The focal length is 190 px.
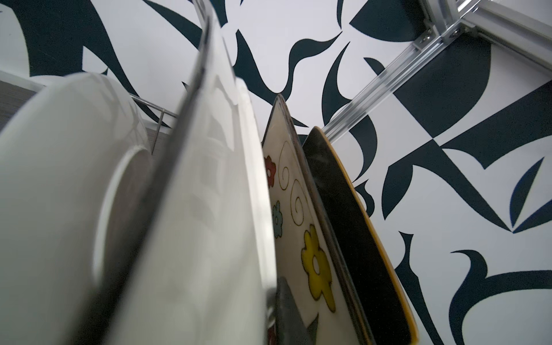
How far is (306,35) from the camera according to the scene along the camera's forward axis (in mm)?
328

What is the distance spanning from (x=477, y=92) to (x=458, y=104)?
2.4 cm

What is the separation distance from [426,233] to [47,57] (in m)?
0.633

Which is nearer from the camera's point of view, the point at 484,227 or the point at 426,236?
the point at 484,227

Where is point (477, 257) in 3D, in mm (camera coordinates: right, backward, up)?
(309, -278, -111)

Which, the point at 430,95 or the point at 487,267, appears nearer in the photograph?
the point at 487,267

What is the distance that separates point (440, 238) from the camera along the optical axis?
1.026 ft

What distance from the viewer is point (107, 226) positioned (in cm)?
10.7

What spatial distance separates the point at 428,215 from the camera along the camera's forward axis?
32.9cm

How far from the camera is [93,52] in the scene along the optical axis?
0.917 feet

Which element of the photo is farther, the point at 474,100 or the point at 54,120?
the point at 474,100

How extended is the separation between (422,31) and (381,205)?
1.037 ft

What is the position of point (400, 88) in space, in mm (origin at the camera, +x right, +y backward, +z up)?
(287, -405, 169)

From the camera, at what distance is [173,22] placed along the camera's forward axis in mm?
276

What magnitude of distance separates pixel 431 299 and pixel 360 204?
29.0 cm

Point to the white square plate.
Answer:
(203, 223)

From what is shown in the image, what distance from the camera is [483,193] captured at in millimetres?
286

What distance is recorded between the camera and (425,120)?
1.180ft
